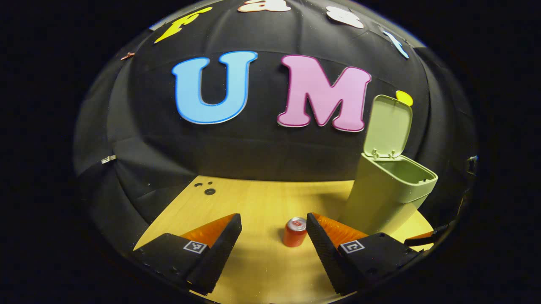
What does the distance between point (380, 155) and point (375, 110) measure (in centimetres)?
15.9

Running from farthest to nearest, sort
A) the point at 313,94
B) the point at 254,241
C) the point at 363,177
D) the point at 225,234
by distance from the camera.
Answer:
the point at 313,94, the point at 254,241, the point at 363,177, the point at 225,234

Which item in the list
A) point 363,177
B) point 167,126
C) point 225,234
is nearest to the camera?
point 225,234

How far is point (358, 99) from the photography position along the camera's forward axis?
0.399 m

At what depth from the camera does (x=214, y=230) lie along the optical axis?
0.328ft

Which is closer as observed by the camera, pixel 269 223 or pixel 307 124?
pixel 269 223

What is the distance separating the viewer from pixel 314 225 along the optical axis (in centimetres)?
11.6

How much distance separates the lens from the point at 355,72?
1.133 ft

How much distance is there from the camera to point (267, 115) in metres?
0.467

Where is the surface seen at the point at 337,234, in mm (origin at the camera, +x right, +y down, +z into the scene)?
(59, 79, 89)

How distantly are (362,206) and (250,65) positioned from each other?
1.963 feet

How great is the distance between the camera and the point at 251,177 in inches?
24.89

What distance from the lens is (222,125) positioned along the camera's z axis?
1.592 feet

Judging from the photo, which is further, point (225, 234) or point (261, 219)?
point (261, 219)

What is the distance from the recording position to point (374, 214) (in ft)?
0.673

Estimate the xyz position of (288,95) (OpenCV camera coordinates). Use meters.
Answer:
(0.063, -0.238, 0.422)

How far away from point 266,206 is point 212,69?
0.640 m

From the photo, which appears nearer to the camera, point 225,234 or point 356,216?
point 225,234

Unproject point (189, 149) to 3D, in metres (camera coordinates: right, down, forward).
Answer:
(-0.375, -0.037, 0.544)

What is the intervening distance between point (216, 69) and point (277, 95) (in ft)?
0.844

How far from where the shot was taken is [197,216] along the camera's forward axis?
40.9cm

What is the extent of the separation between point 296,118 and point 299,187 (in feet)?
1.241

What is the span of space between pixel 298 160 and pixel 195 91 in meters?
0.530
